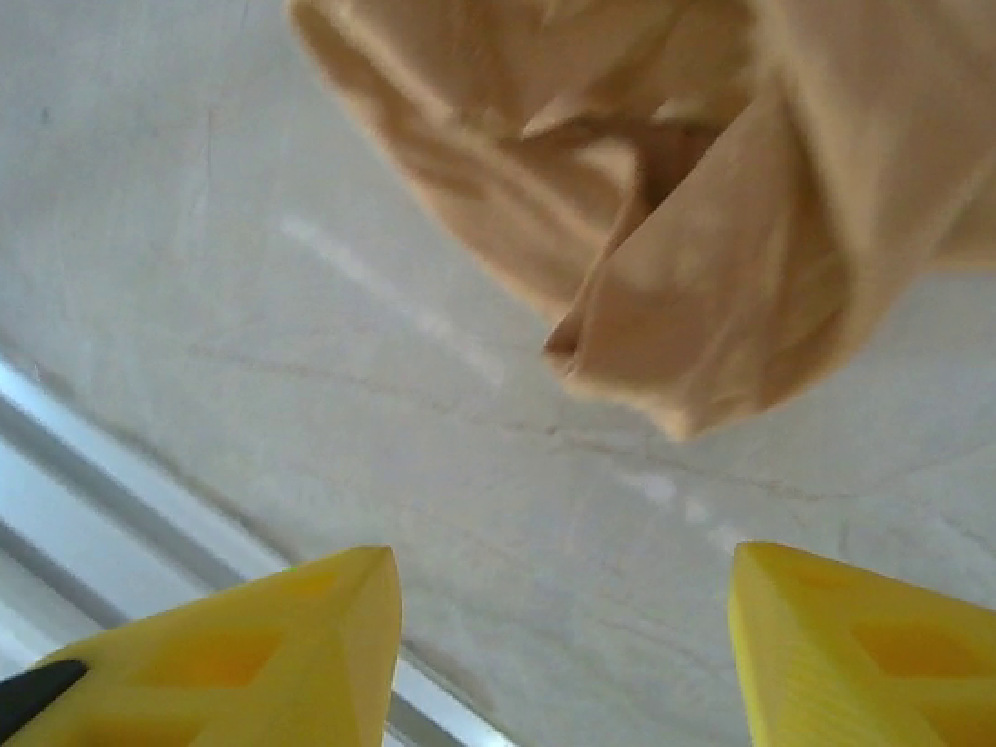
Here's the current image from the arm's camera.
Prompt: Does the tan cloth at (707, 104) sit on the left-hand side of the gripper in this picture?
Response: no

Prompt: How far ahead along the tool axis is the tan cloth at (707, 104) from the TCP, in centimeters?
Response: 5.5

